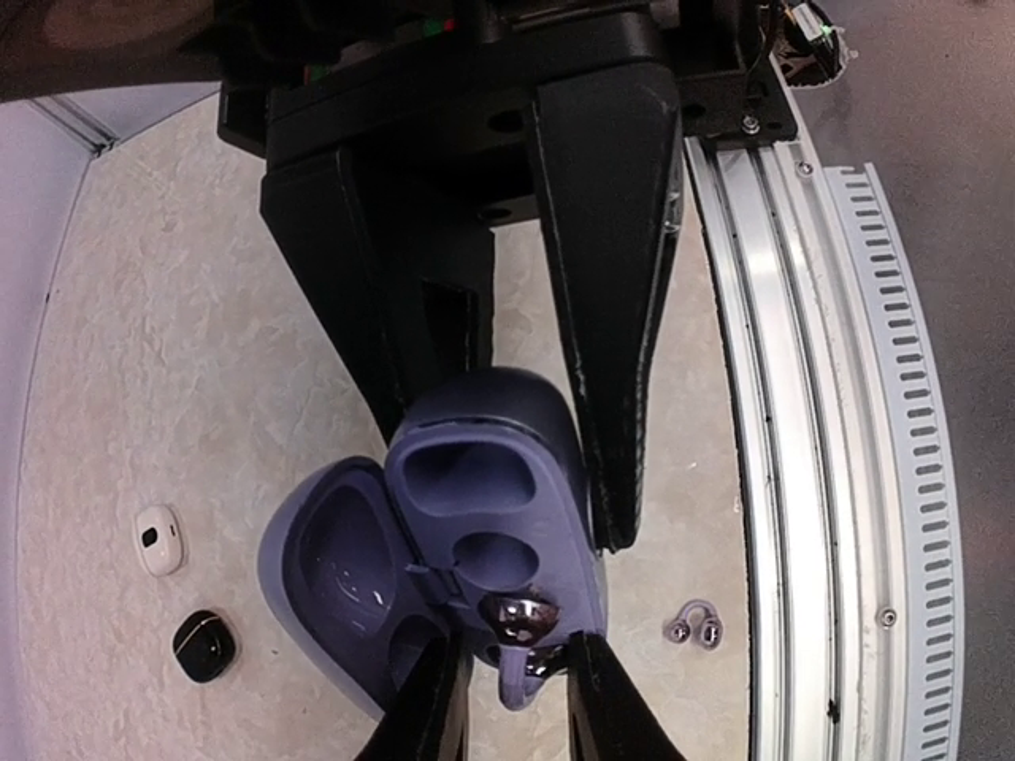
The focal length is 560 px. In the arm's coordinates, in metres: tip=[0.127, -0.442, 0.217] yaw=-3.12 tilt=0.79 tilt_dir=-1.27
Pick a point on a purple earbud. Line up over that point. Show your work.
Purple earbud: at (522, 653)
Spot straight below the gripper: (516, 658)
Gap right in the image ≈ 0.004 m
Gap up in the image ≈ 0.003 m
Image right, in the arm's axes = (cos(yaw), sin(yaw)) = (cos(-3.12), sin(-3.12)) = (-1.000, -0.022)
Image up, in the arm's axes = (-sin(yaw), cos(yaw)) = (0.022, -1.000)
Move = gap right · image right + gap up · image up = 0.004 · (-1.000, -0.022) + 0.003 · (0.022, -1.000) = (-0.004, -0.003) m
Goal = tip + move = (0.127, -0.442) + (-0.004, -0.003) = (0.123, -0.445) m
Distance to move = √((-0.004)² + (-0.003)²) = 0.005 m
Lined up to begin with (within 0.02 m)? 0.005 < 0.02, so yes
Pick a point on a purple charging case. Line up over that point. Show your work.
Purple charging case: at (478, 478)
Spot straight below the gripper: (516, 658)
Gap right in the image ≈ 0.003 m
Gap up in the image ≈ 0.031 m
Image right, in the arm's axes = (cos(yaw), sin(yaw)) = (cos(-3.12), sin(-3.12)) = (-1.000, -0.022)
Image up, in the arm's axes = (-sin(yaw), cos(yaw)) = (0.022, -1.000)
Move = gap right · image right + gap up · image up = 0.003 · (-1.000, -0.022) + 0.031 · (0.022, -1.000) = (-0.002, -0.031) m
Goal = tip + move = (0.127, -0.442) + (-0.002, -0.031) = (0.125, -0.473) m
Distance to move = √((-0.002)² + (-0.031)²) = 0.031 m
Lined up to begin with (within 0.02 m)? 0.031 ≥ 0.02, so no
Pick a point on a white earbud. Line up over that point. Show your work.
White earbud: at (160, 541)
Spot straight below the gripper: (516, 658)
Gap right in the image ≈ -0.323 m
Gap up in the image ≈ 0.016 m
Image right, in the arm's axes = (cos(yaw), sin(yaw)) = (cos(-3.12), sin(-3.12)) = (-1.000, -0.022)
Image up, in the arm's axes = (-sin(yaw), cos(yaw)) = (0.022, -1.000)
Move = gap right · image right + gap up · image up = -0.323 · (-1.000, -0.022) + 0.016 · (0.022, -1.000) = (0.323, -0.009) m
Goal = tip + move = (0.127, -0.442) + (0.323, -0.009) = (0.450, -0.451) m
Distance to move = √(0.323² + (-0.009)²) = 0.323 m
Lined up to begin with (within 0.02 m)? 0.323 ≥ 0.02, so no
